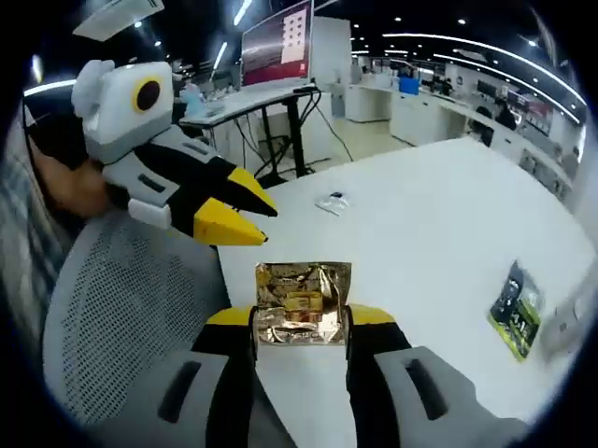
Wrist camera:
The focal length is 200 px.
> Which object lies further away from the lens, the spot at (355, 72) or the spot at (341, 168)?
The spot at (355, 72).
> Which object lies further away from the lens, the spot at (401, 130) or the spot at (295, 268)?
The spot at (401, 130).
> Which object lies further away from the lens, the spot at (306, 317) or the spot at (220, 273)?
The spot at (220, 273).
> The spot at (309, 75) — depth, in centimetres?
Approximately 34.5 centimetres.
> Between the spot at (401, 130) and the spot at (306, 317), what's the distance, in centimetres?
Approximately 309.3 centimetres.
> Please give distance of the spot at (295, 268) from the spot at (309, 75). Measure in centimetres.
Approximately 41.0 centimetres.
